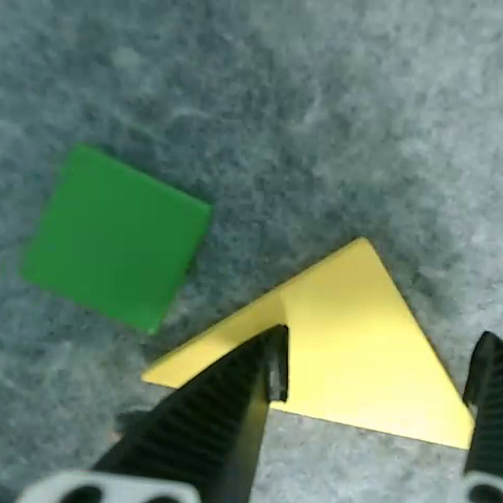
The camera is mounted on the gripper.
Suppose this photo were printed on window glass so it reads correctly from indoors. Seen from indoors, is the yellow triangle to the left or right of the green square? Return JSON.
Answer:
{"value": "right"}
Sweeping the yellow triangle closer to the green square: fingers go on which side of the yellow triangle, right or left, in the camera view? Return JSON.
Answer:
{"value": "right"}
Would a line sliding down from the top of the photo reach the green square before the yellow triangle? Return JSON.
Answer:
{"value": "yes"}
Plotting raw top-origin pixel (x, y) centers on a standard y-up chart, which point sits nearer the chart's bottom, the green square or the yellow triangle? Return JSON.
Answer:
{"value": "the green square"}
